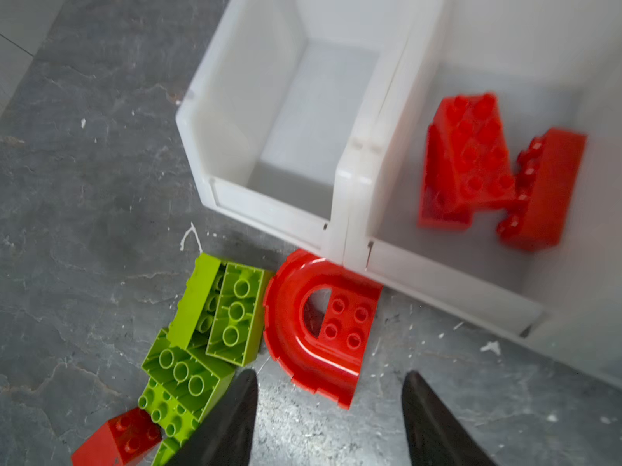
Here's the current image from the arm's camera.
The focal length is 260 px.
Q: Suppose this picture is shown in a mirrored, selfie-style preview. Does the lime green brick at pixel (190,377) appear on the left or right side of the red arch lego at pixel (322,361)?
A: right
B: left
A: A
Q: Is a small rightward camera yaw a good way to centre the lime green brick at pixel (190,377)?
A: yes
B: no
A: B
